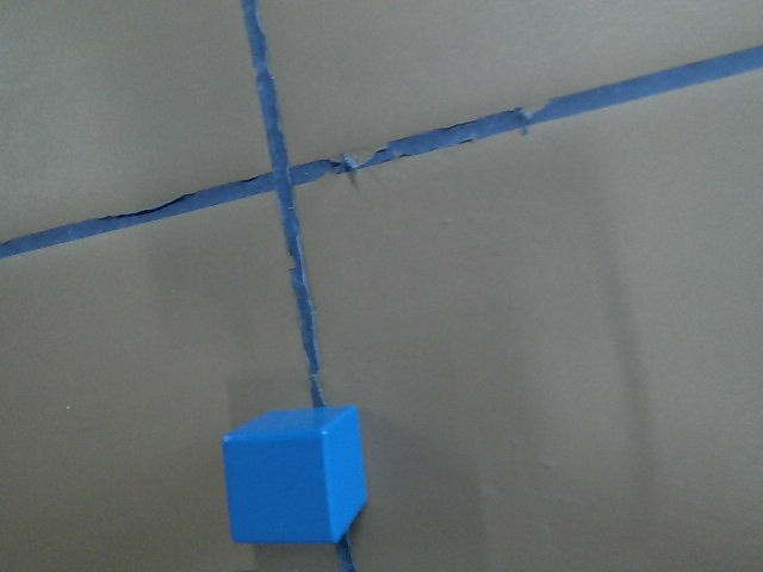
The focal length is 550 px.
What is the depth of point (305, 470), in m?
0.237
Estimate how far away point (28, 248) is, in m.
0.329
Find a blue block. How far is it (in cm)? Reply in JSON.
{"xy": [295, 476], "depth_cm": 23.8}
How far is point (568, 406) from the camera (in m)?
0.262
